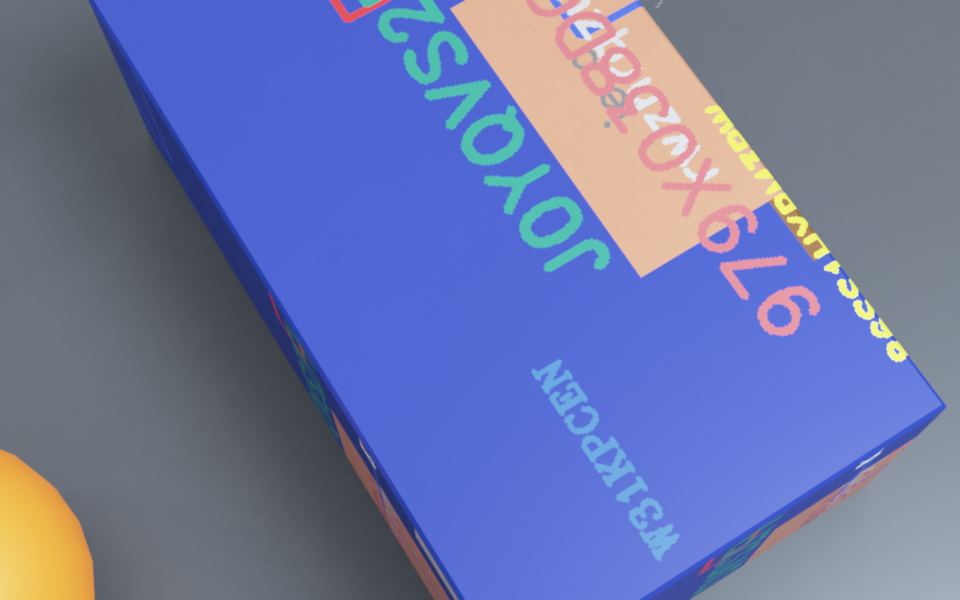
Query: I need the actual distance from the spot at column 626, row 331 to the spot at column 54, row 71, not the on-screen one.
(1) 3.6 inches
(2) 6.6 inches
Result: (2) 6.6 inches
Query: I need the actual distance from the spot at column 670, row 293 to the spot at column 872, row 458, not the on-screen one.
(1) 1.9 inches
(2) 0.9 inches
(3) 0.4 inches
Result: (1) 1.9 inches
Query: I need the actual distance from the spot at column 892, row 69 to the spot at column 460, row 399, not the on-screen one.
(1) 6.1 inches
(2) 10.1 inches
Result: (1) 6.1 inches
Query: Which has the lower depth value, the spot at column 872, row 458 or the spot at column 892, row 69?
(1) the spot at column 872, row 458
(2) the spot at column 892, row 69
Result: (1) the spot at column 872, row 458
Query: closer to camera: the spot at column 460, row 399 or the spot at column 54, row 71?
(1) the spot at column 460, row 399
(2) the spot at column 54, row 71
Result: (1) the spot at column 460, row 399
